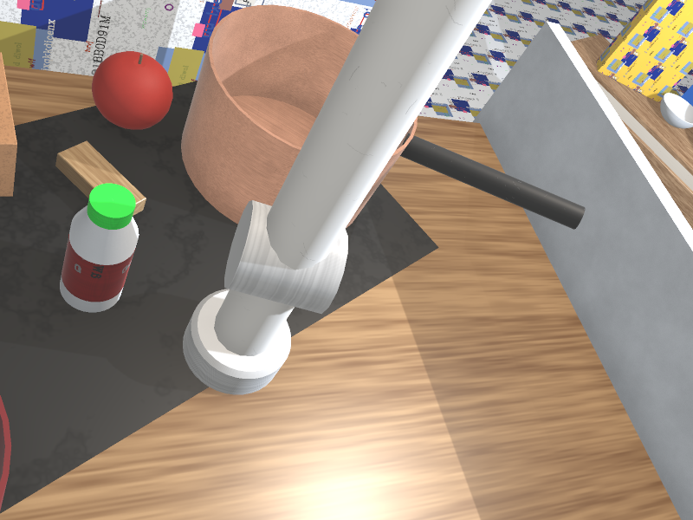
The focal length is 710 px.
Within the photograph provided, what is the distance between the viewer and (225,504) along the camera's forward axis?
0.498 meters

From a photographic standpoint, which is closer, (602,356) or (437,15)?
(437,15)

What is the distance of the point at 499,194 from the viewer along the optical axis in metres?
0.638

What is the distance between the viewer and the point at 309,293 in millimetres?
459

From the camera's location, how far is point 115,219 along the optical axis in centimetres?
47.2

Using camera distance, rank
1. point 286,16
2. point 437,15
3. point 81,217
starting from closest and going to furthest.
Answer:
point 437,15, point 81,217, point 286,16

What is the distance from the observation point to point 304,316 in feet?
2.039

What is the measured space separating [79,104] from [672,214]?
1.863ft

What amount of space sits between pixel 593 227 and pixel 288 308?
1.324 feet

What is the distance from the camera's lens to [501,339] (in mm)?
704

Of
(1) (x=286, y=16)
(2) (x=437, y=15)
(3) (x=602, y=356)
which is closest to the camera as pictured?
(2) (x=437, y=15)

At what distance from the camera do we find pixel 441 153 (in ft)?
2.094

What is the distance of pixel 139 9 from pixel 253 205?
2.176 ft

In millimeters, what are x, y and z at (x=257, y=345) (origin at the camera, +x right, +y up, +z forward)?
(-65, -63, 523)

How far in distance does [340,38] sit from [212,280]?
283mm

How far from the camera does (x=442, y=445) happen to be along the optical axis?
0.601 meters

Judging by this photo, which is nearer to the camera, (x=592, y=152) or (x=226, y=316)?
(x=226, y=316)

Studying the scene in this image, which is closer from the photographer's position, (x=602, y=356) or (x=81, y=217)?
(x=81, y=217)

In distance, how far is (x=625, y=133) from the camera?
733 millimetres

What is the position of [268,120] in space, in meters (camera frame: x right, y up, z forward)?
(-0.083, 0.147, 0.748)

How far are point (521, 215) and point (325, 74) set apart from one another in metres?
0.284

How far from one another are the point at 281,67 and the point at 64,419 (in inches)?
16.48

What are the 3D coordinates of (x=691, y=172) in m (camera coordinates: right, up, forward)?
(0.864, 0.220, 1.777)
